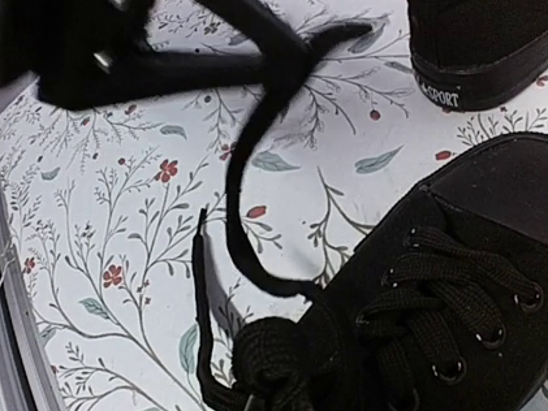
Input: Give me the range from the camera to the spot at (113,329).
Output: It's 22.7 cm away.
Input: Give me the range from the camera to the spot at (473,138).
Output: It's 20.5 cm away.
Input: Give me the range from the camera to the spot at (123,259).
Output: It's 25.4 cm away.
